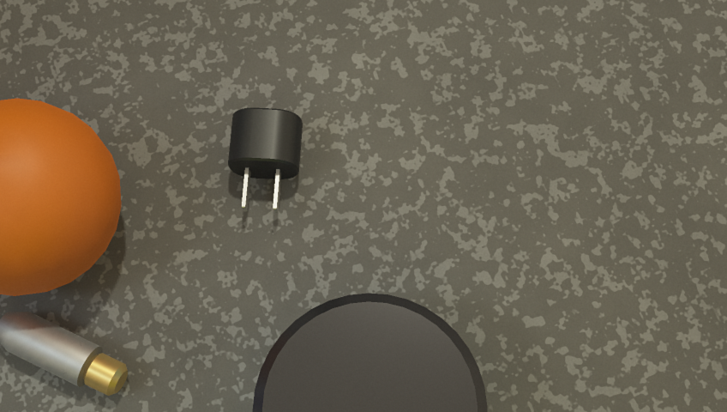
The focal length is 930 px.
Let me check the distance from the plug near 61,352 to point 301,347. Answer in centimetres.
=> 9.5
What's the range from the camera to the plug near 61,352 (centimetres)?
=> 35.7
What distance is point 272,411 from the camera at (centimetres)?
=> 33.3
